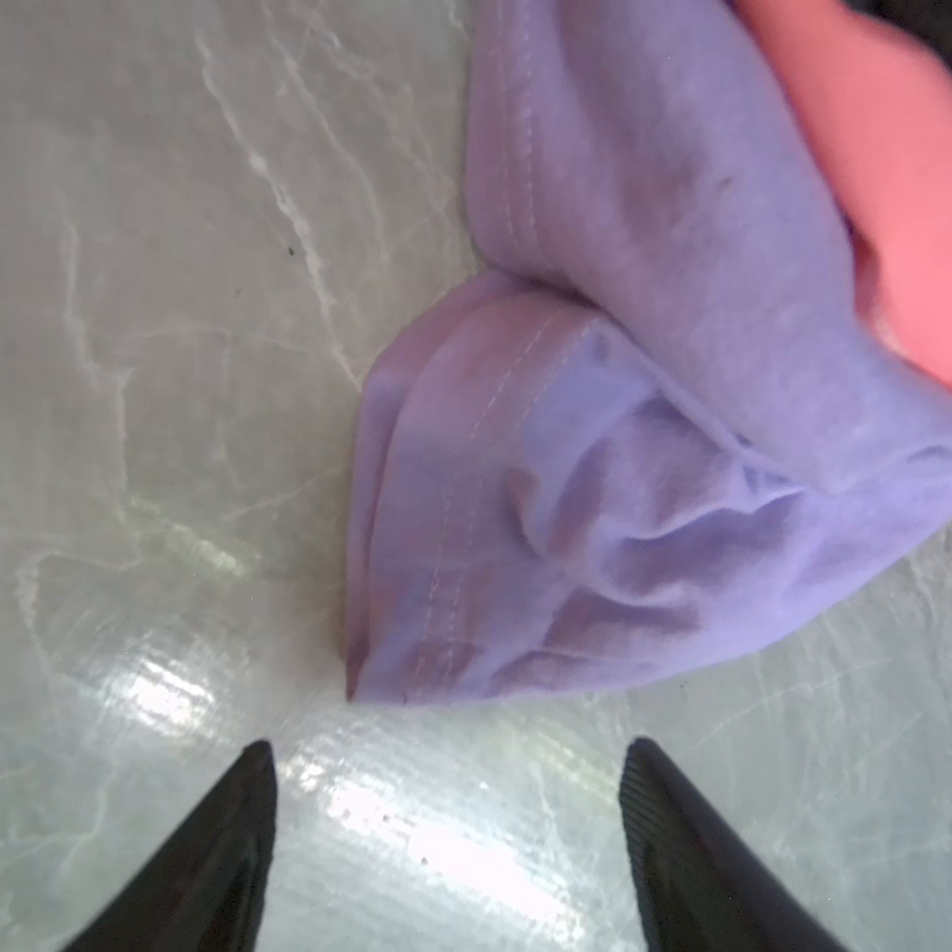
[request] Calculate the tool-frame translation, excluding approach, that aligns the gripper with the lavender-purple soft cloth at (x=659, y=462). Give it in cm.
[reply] right by 4.5 cm, up by 3.7 cm
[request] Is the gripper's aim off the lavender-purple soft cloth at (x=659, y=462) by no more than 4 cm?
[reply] no
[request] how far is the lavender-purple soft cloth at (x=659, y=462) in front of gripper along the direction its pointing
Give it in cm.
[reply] 4.3 cm
